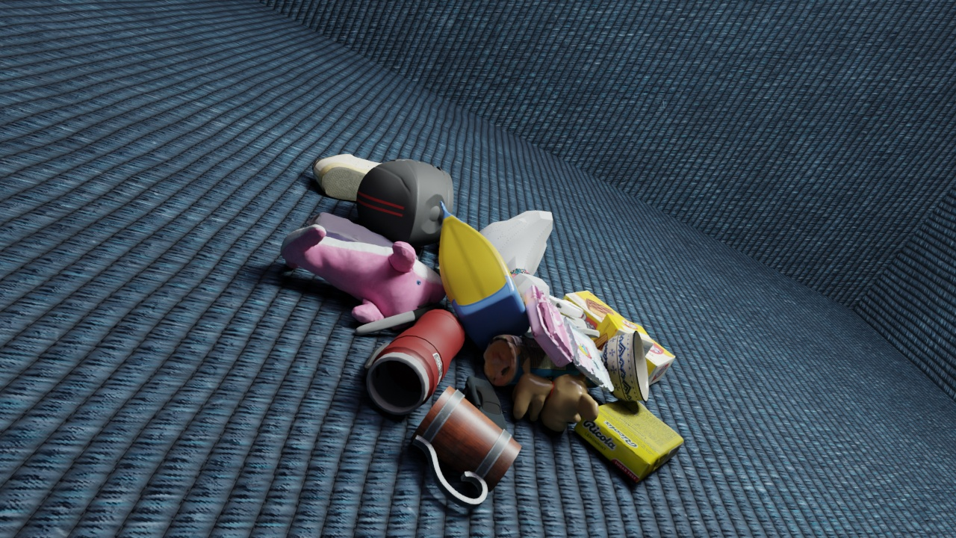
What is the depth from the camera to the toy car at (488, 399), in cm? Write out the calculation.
Opposite edges: (465, 383), (507, 423)
Real span across the line of sight ≈ 7.9 cm
Apparent span = √((507 − 465)² + (423 − 383)²) = 58 px
Focal length ≈ 690 px
Distance = focal length × real span / apparent span = 690 × 7.9 / 58 = 94.0 cm
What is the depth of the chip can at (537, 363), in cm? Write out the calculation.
Opposite edges: (489, 380), (591, 379)
Real span across the line of sight ≈ 16.5 cm
Apparent span = √((591 − 489)² + (380 − 379)²) = 102 px
Distance = focal length × real span / apparent span = 690 × 16.5 / 102 = 111.6 cm
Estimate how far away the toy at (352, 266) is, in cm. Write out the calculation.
Opposite edges: (281, 246), (444, 295)
Real span across the line of sight ≈ 25.4 cm
Apparent span = √((444 − 281)² + (295 − 246)²) = 170 px
Distance = focal length × real span / apparent span = 690 × 25.4 / 170 = 103.1 cm
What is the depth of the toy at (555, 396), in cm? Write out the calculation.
Opposite edges: (514, 387), (598, 414)
Real span across the line of sight ≈ 12.8 cm
Apparent span = √((598 − 514)² + (414 − 387)²) = 88 px
Distance = focal length × real span / apparent span = 690 × 12.8 / 88 = 100.4 cm
